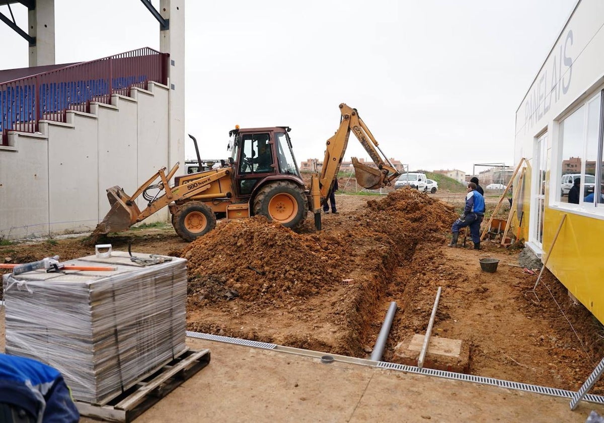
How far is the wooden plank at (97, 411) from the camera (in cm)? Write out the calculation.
Edge pixels: (75, 405), (126, 413)
Actual size ≈ 35.1 cm
Size in the image = √((126 - 75)² + (413 - 405)²) = 52 px
Focal length ≈ 440 px
Distance = focal length · actual size / size in the image = 440 · 35.1 / 52 = 297.0 cm
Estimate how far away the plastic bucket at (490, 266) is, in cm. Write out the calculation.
Edge pixels: (479, 262), (499, 262)
Actual size ≈ 36.9 cm
Size in the image = 499 - 479 = 20 px
Distance = focal length · actual size / size in the image = 440 · 36.9 / 20 = 811.8 cm
